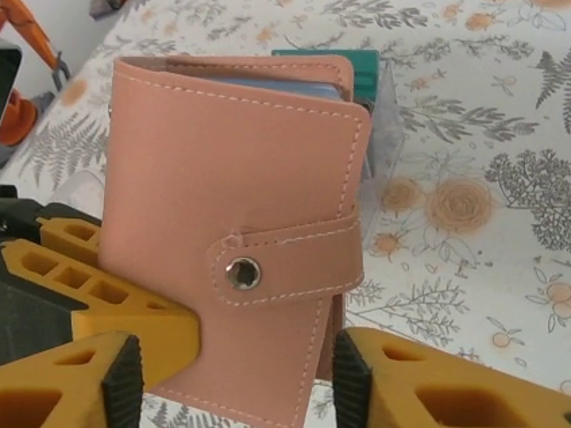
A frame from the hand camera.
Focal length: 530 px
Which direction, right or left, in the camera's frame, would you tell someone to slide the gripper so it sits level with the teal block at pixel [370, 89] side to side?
Right.
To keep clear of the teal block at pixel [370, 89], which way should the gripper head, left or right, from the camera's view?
Left.
